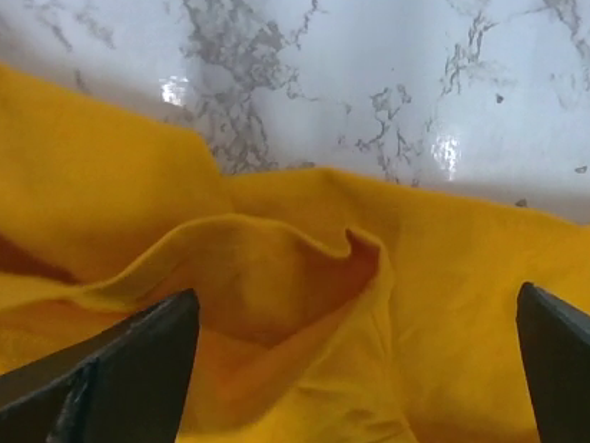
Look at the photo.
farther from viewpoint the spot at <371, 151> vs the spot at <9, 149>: the spot at <371, 151>
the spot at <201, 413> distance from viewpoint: 18 centimeters
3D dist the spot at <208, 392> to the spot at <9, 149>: 9 centimeters
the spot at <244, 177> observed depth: 18 centimeters
